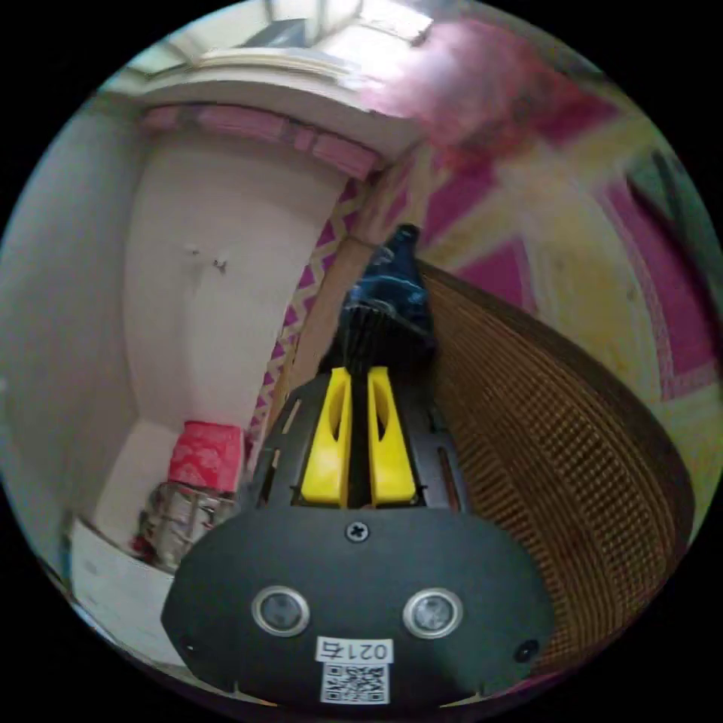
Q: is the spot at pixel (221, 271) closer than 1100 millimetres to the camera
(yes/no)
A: No
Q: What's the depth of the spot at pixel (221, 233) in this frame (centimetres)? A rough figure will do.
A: 150
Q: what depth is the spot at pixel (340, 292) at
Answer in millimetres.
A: 1004
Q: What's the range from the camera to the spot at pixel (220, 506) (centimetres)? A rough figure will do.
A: 231
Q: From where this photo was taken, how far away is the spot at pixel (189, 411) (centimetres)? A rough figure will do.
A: 260
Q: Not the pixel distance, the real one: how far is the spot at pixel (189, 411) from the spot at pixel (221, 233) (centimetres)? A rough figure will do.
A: 260
